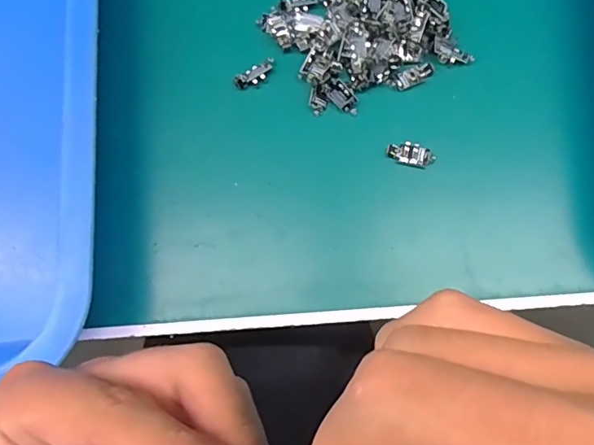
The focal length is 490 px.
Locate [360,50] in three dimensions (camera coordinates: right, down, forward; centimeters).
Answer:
(3.8, -10.0, 27.7)

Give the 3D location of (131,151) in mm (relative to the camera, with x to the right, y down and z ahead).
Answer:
(-92, -41, 288)

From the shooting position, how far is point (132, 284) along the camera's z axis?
301 millimetres

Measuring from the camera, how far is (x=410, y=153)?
26.9 centimetres

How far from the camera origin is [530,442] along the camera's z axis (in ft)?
0.262

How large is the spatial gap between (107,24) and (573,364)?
0.938 ft

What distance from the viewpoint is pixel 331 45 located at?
11.36 inches

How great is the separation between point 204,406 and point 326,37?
0.221m

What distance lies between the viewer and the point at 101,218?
27.5 cm

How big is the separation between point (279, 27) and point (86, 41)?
4.16 inches

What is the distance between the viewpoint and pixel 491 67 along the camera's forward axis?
28.7 cm

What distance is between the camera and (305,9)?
0.300 meters

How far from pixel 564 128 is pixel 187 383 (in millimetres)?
258

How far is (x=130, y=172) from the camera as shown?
28.9 cm

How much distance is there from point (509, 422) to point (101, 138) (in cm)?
24.6

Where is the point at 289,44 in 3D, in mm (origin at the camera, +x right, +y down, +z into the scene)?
(-3, -109, 294)

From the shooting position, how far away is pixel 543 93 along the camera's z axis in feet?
0.932
